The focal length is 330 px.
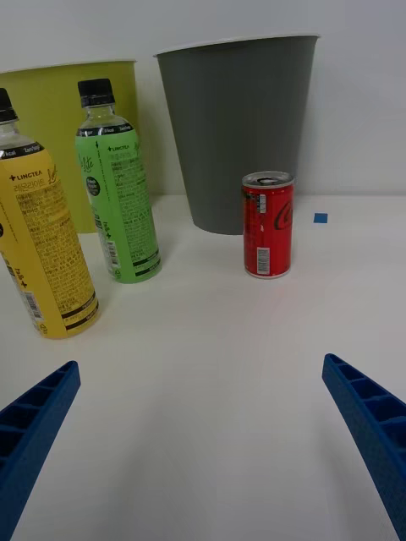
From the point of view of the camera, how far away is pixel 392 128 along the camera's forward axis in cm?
50.5

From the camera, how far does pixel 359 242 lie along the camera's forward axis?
42.1cm

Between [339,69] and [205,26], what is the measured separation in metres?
0.212

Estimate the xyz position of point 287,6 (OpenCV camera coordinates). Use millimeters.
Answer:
(120, -373, 461)

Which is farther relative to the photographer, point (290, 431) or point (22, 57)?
point (22, 57)

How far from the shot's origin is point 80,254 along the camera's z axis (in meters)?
0.300

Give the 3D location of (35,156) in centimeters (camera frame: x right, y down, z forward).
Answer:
(-12.4, -8.5, 24.4)

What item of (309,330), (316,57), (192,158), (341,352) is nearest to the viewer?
(341,352)

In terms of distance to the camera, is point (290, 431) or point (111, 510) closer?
point (111, 510)

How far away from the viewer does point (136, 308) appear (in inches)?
13.48

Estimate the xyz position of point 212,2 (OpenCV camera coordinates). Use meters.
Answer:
(0.016, -0.393, 0.480)

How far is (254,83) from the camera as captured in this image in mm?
363

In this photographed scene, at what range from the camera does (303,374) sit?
9.90 inches

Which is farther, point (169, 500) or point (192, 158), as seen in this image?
point (192, 158)

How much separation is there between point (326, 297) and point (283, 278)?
5.4 cm

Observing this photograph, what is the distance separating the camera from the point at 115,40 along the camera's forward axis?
0.538 metres

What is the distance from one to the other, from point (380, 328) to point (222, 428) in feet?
0.543

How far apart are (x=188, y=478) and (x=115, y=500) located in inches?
1.67

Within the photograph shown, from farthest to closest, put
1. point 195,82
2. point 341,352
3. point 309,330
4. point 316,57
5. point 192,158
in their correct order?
1. point 316,57
2. point 192,158
3. point 195,82
4. point 309,330
5. point 341,352

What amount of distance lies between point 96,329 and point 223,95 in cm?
28.8

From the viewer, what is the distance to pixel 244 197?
0.338 meters

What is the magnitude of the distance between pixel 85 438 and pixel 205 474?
84 millimetres

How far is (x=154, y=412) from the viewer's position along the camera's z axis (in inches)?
9.22
